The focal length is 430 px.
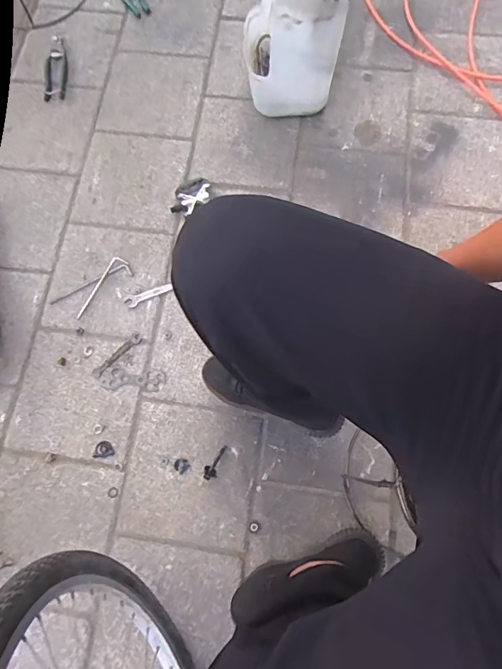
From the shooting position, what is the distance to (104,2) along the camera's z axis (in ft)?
3.58

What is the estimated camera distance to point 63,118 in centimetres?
101.3

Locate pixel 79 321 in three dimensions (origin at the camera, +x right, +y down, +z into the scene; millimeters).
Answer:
(-358, -27, 891)

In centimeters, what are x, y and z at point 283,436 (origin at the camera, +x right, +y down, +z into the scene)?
(6.1, 19.4, 81.2)

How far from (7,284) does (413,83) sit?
104.8 cm

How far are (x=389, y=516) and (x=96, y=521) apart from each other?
537 mm

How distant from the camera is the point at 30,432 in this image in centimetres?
82.9

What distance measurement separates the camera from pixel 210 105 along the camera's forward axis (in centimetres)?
102.4

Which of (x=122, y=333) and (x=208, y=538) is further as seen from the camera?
(x=122, y=333)

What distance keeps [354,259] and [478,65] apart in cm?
99.8

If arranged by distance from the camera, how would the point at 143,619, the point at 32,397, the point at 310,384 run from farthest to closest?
the point at 32,397 → the point at 143,619 → the point at 310,384

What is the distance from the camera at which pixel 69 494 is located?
80.2 cm

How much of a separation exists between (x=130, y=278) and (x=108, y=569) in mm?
550

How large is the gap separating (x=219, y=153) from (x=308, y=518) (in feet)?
2.65

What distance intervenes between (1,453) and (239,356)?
0.68 metres

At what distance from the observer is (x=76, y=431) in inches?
32.70

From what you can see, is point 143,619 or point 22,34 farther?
point 22,34

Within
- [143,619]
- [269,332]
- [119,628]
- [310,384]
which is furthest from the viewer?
[119,628]

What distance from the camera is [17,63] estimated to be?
1.06 m

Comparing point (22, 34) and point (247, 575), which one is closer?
point (247, 575)

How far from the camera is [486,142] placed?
0.98m

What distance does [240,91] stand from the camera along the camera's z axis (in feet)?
3.36

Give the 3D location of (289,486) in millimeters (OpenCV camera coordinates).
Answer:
(72, 283, 792)
